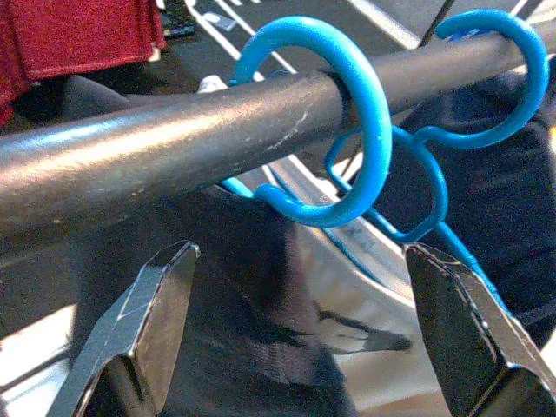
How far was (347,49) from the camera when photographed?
92 mm

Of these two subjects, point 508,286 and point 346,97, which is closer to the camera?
point 346,97

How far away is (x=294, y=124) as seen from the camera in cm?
9.8

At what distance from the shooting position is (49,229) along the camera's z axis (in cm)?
7.3

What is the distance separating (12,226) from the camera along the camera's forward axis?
2.68 inches

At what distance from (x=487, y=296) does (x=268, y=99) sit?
71 millimetres

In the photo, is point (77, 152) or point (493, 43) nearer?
point (77, 152)

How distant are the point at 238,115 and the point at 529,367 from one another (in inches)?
3.15

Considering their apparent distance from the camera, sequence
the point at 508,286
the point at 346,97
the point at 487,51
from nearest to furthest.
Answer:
the point at 346,97 < the point at 487,51 < the point at 508,286

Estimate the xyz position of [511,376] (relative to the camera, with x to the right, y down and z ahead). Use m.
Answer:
(0.043, 0.031, 0.065)

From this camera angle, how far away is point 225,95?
92 millimetres

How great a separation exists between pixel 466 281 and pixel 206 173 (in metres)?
0.068

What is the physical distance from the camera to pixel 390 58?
120 mm

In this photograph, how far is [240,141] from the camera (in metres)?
0.090

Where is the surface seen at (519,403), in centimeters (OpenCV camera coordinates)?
(4.3, 3.5, 6.3)

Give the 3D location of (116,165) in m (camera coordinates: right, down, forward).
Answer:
(-0.035, -0.009, 0.076)

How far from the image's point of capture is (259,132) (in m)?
0.092

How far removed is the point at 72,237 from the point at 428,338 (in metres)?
0.092

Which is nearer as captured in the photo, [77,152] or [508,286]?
[77,152]

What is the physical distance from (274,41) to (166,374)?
0.312 feet

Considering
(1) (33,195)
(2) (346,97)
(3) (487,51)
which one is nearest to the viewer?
(1) (33,195)

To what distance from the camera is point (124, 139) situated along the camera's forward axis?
0.077 m
